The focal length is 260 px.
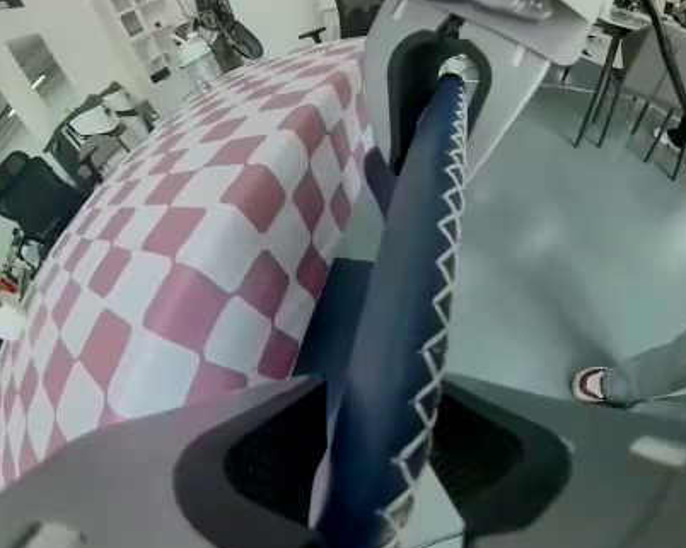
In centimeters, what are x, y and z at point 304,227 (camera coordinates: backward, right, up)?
(-36.2, -5.5, 6.5)

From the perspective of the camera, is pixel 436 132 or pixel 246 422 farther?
pixel 436 132

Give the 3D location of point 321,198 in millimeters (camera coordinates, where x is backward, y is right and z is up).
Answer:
(-393, -35, 118)

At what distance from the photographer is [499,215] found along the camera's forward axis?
0.978 meters

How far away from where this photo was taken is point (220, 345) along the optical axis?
9.86 inches

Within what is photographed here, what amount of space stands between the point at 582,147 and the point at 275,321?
1.813m

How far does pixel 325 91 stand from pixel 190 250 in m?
0.320

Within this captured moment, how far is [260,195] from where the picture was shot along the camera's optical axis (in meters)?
0.270

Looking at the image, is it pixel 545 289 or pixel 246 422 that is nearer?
pixel 246 422

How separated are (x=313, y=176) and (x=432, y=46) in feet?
0.877

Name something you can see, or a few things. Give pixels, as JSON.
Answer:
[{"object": "backrest", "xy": [406, 280]}]

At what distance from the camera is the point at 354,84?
1.373ft

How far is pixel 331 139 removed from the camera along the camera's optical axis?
0.385m

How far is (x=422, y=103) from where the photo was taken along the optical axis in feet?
0.462

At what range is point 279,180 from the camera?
0.952ft

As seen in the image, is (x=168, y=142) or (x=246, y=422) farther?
(x=168, y=142)

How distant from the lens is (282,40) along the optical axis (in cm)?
231.6

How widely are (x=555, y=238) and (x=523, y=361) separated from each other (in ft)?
1.798
